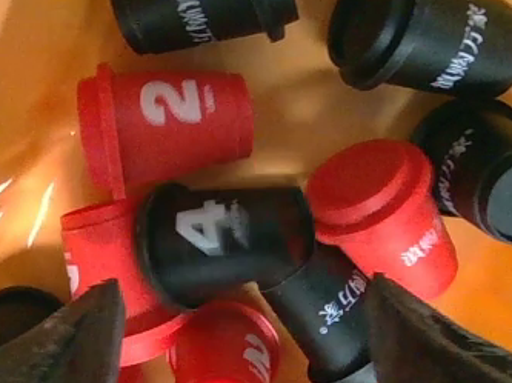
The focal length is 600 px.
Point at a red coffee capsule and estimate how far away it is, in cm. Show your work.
Position in the image: (374, 206)
Endpoints: (323, 240), (436, 209)
Span in pixels = √((436 - 323)² + (240 - 209)²) = 117 px
Physical span ≈ 3.1 cm
Distance from the camera = focal length · physical span / span in pixels = 600 · 3.1 / 117 = 15.9 cm
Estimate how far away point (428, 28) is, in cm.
14.1
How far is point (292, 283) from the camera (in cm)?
16.8
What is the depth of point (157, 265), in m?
0.158
